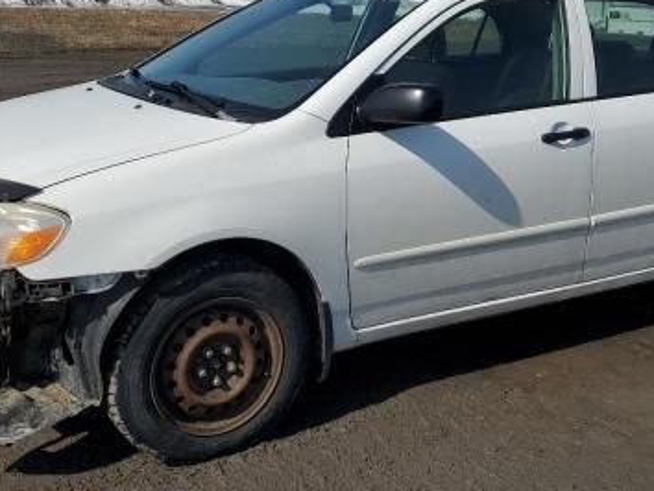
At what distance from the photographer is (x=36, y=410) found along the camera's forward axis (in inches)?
139

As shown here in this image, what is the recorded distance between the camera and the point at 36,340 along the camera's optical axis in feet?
11.1

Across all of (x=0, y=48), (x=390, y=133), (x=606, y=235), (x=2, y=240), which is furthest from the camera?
(x=0, y=48)

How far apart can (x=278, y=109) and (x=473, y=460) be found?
150 centimetres

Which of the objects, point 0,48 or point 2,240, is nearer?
point 2,240

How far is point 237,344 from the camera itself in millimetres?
3720

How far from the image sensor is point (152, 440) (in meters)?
3.60

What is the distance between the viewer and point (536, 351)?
4.84 m

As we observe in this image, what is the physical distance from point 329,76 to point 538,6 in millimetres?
1160

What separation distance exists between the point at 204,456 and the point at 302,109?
1.33 metres

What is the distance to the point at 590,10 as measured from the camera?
15.1 ft

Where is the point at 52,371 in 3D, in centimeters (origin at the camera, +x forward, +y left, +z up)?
(350, 94, -43)

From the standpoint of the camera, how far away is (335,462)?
3.74m

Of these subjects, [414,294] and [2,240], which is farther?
[414,294]

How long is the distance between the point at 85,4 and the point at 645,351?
38677 millimetres

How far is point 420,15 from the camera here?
4.10 m

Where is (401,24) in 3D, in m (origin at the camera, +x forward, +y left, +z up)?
(4.06, -0.30, 0.89)

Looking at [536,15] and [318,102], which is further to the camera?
[536,15]

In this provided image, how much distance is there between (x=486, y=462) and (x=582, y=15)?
2.08 m

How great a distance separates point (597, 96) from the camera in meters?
4.49

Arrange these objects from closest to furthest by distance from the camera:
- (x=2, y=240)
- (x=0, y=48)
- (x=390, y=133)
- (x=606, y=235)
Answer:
1. (x=2, y=240)
2. (x=390, y=133)
3. (x=606, y=235)
4. (x=0, y=48)

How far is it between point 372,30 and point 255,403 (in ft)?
5.13

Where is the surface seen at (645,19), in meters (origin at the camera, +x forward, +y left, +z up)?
(4.86, -1.54, 1.09)
